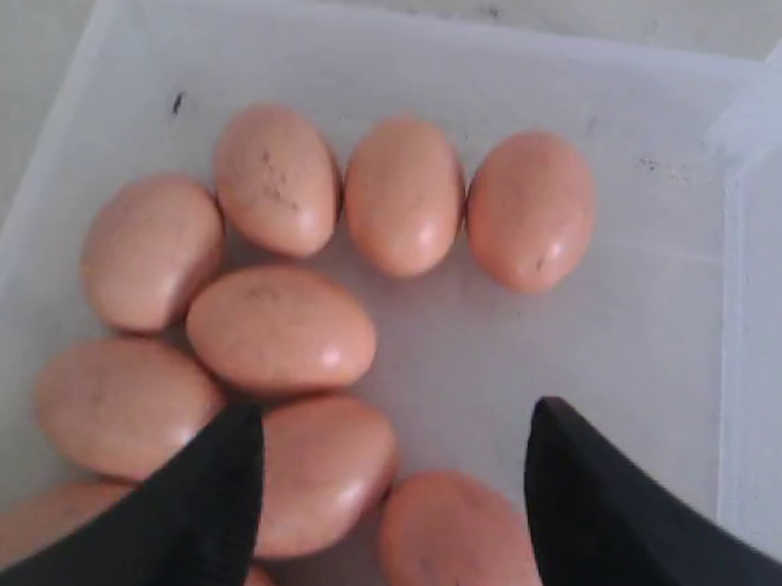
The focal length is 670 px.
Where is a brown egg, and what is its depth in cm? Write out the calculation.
Pixel: (280, 331)
Edge pixels: (187, 330), (374, 330)
Apparent span = 374 - 187 = 187 px
Actual span ~ 5.6 cm
Distance from the camera = focal length * actual span / apparent span = 670 * 5.6 / 187 = 20.1 cm
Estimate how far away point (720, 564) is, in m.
0.072
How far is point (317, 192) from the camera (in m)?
0.216
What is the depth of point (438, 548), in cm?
17.8
